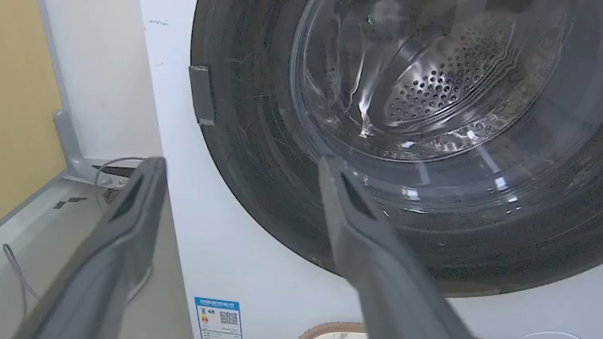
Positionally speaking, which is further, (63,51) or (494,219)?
(63,51)

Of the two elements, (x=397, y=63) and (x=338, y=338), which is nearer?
(x=397, y=63)

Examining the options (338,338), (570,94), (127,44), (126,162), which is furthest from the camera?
(126,162)

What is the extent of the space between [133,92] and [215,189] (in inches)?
26.67

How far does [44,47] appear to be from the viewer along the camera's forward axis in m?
0.89

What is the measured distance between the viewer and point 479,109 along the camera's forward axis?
0.45 metres

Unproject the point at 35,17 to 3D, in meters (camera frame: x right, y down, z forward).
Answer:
(-0.654, -0.374, 0.850)

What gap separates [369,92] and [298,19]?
0.398 ft

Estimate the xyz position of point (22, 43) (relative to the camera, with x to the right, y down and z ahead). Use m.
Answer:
(-0.662, -0.300, 0.818)

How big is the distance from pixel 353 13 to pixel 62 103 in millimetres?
934

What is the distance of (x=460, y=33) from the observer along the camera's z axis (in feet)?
1.33

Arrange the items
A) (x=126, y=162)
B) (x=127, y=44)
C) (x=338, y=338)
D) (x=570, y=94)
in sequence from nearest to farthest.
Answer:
(x=570, y=94), (x=338, y=338), (x=127, y=44), (x=126, y=162)

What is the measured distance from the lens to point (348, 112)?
1.488 ft

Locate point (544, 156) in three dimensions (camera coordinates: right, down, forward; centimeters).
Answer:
(25.6, -1.4, 43.8)

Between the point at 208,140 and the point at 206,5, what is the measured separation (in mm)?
138

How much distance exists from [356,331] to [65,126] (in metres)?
0.92

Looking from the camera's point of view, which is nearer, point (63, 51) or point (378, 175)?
point (378, 175)

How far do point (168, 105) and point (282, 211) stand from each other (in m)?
0.18

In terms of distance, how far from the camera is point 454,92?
0.44 meters

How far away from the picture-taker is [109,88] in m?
0.99

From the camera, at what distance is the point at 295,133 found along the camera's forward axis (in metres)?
0.44

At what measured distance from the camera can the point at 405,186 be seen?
48.4 cm

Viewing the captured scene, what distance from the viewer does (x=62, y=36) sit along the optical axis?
3.022 ft
